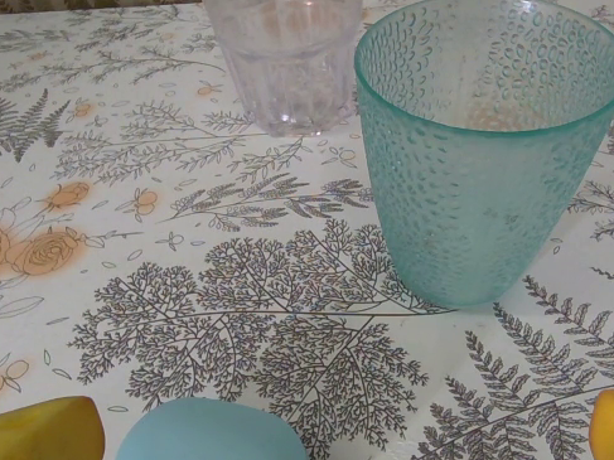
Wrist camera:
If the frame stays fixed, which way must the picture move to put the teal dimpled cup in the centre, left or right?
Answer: left
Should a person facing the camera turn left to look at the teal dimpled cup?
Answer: yes
